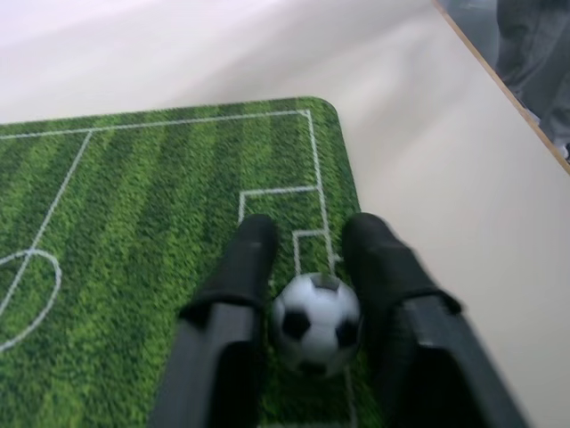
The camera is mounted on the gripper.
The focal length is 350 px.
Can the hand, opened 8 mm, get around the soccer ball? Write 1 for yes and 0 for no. 0
